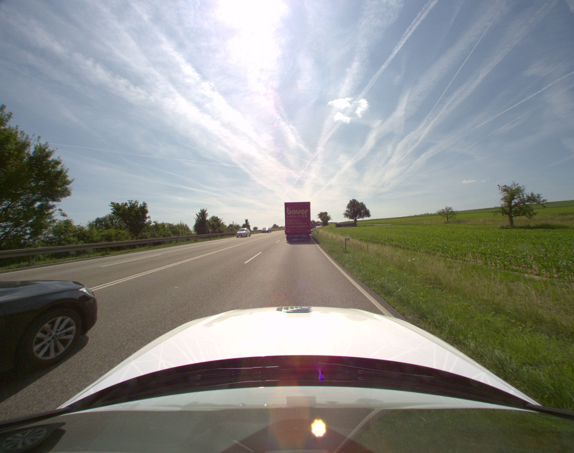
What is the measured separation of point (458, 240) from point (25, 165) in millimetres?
31214

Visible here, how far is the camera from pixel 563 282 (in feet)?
25.4

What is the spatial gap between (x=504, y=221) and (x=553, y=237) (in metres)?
23.5

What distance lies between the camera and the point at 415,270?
6896 millimetres

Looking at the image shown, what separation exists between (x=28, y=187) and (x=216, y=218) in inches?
1089

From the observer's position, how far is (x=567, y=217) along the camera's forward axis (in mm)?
34086

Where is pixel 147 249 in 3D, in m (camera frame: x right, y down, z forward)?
(-11.66, 1.94, 17.49)

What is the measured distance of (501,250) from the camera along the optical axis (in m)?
12.1

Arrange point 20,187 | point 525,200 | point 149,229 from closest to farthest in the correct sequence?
point 20,187 < point 149,229 < point 525,200

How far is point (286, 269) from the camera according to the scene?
7.61 metres

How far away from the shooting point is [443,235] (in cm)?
2425

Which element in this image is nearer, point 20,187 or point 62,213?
point 20,187

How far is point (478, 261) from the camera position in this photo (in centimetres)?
1178

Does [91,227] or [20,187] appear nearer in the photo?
[20,187]

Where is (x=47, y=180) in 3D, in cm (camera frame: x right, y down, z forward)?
(-1462, -263, 1287)

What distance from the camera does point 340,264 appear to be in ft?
27.5

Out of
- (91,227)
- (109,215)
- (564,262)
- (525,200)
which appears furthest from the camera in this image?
(525,200)

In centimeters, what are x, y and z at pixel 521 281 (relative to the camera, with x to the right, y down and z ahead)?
(806, 195, 752)

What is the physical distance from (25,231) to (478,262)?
997 inches

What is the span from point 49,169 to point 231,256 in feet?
41.1

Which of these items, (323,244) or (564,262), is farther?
(323,244)

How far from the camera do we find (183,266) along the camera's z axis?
9031 mm

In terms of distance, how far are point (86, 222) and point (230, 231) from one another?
26408 millimetres
